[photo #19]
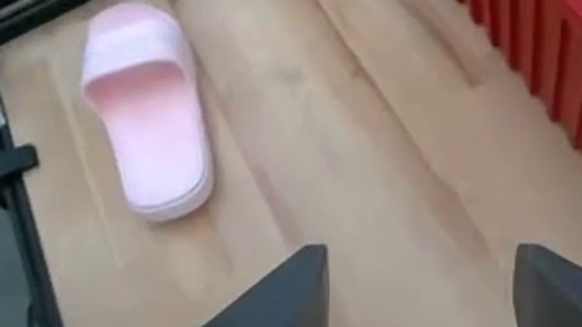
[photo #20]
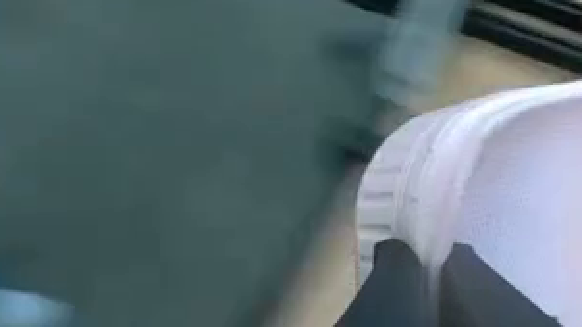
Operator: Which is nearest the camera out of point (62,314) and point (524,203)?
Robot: point (524,203)
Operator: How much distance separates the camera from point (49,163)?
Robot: approx. 159.2 cm
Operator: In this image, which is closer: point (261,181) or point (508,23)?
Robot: point (508,23)
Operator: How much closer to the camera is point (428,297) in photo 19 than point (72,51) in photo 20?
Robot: 133.5 cm
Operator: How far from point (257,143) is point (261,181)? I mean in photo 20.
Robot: approx. 11.4 cm
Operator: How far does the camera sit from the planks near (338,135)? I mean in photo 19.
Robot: approx. 57.2 cm
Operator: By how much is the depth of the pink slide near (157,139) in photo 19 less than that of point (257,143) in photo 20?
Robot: 97.5 cm
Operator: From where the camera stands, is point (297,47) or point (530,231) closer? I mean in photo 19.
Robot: point (530,231)
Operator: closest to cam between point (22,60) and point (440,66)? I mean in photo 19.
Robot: point (440,66)
